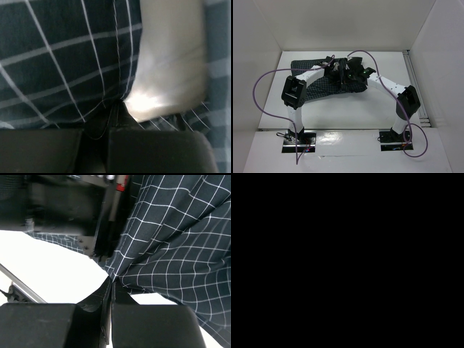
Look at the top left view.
1. Looking at this photo, is point (142, 49) farther from the camera than the pillowcase seen at (64, 57)? Format: JSON
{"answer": true}
2. Point (124, 6) is how far from the pillow seen at (171, 54), in cm? Format: JSON
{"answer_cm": 5.0}
3. Tell me how far into the scene the pillow seen at (171, 54) sits, measured from the camera. [cm] Format: JSON
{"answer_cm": 12.0}
4. So how far away from us is point (127, 171) in this picture, in cm? Format: JSON
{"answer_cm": 2.9}
